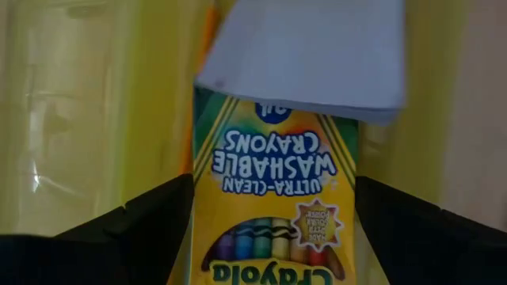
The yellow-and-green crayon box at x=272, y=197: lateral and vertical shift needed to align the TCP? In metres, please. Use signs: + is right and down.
[-0.003, +0.001]
